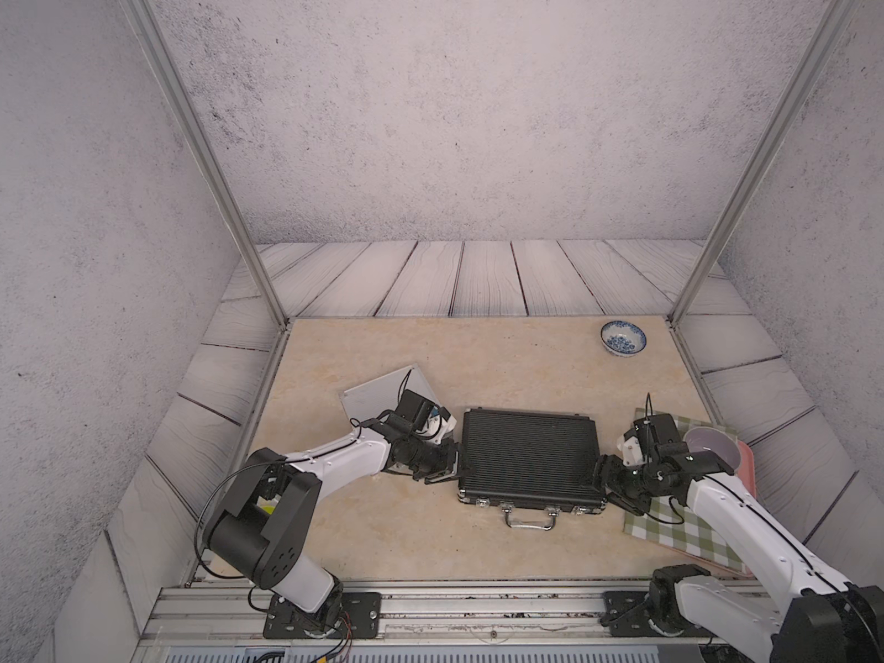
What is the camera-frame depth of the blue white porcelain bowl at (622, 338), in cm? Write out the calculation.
Edges: (602, 328), (642, 348)
Real size ~ 11.9 cm
Size in pixels = sqrt((642 - 602)**2 + (348 - 328)**2) = 45 px
Focal length ~ 420 px
Depth = focal length * real size / size in pixels = 420 * 11.9 / 45 = 111.1 cm
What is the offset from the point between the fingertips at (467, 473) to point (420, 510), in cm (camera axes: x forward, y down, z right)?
2.2, 8.3, -9.8
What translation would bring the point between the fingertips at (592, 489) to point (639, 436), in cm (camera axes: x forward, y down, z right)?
-12.8, -13.3, 3.8
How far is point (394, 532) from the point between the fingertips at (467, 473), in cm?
19.1
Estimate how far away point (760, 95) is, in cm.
82.4
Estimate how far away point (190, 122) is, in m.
0.828
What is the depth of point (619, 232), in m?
1.062
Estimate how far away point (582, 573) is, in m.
0.792
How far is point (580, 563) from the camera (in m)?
0.807
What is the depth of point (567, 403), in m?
1.051
